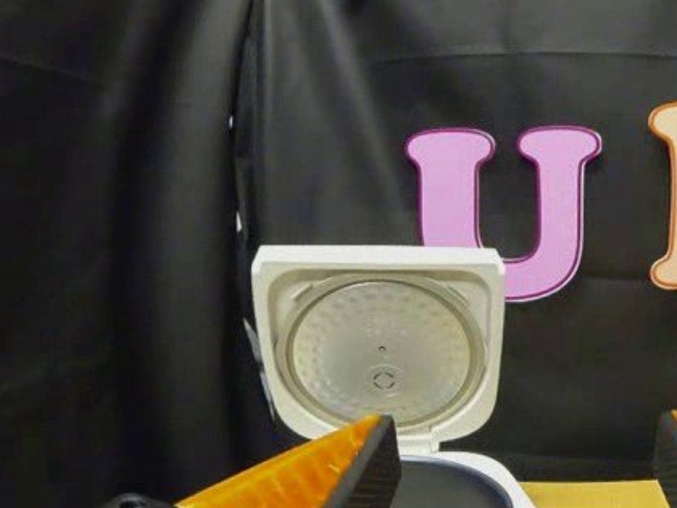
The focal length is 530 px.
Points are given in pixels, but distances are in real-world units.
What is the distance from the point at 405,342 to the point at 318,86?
22.12 inches

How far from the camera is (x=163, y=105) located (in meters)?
0.727

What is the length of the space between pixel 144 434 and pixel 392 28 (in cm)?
82.7

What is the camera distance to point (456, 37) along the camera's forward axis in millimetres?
748

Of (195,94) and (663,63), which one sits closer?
(663,63)

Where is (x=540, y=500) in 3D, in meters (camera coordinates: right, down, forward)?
(0.247, 0.410, 0.621)

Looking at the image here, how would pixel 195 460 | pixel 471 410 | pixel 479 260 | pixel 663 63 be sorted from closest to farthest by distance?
pixel 479 260 → pixel 471 410 → pixel 663 63 → pixel 195 460

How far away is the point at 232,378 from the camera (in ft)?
2.748

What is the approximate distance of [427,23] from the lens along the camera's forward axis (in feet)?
2.523

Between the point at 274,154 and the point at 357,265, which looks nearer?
the point at 357,265

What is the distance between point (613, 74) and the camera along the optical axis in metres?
0.633

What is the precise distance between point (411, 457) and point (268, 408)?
439mm

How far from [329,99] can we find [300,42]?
0.134m

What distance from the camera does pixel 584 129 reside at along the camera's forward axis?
66.6 cm

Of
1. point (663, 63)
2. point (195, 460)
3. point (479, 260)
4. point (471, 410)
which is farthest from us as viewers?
point (195, 460)

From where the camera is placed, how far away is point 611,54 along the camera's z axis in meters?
0.630

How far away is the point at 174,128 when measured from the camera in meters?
0.748

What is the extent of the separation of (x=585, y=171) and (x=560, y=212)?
0.079 m

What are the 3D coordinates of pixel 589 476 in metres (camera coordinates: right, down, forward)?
(0.382, 0.450, 0.734)

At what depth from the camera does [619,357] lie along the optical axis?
2.252 ft

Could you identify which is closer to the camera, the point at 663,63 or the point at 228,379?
the point at 663,63

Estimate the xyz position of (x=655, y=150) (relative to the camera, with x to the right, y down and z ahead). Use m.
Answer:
(0.447, -0.166, 0.620)

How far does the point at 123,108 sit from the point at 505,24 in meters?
0.596
